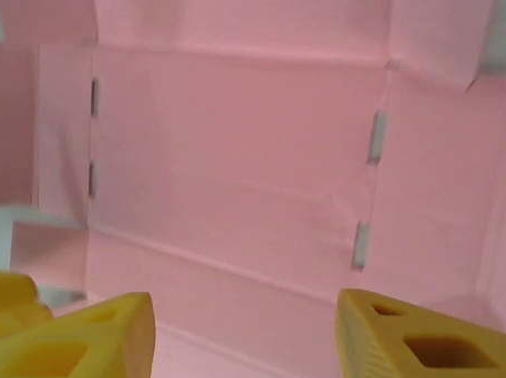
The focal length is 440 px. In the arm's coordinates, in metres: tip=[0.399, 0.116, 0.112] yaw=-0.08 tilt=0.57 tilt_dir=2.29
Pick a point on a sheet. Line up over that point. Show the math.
Sheet: at (230, 139)
Spot straight below the gripper: (338, 219)
Gap right in the picture ~ -0.050 m
Gap up in the picture ~ 0.032 m
Picture right, in the arm's axes = (cos(yaw), sin(yaw)) = (cos(-0.08), sin(-0.08)) = (0.997, -0.080)
Picture up, in the arm's axes = (-sin(yaw), cos(yaw)) = (0.080, 0.997)
Move = gap right * picture right + gap up * picture up = -0.050 * (0.997, -0.080) + 0.032 * (0.080, 0.997) = (-0.047, 0.036) m
Target = tip + move = (0.399, 0.116) + (-0.047, 0.036) = (0.352, 0.152) m
Length of the move = sqrt((-0.047)**2 + 0.036**2) = 0.059 m
Lined up to begin with (within 0.02 m)? 0.059 >= 0.02, so no
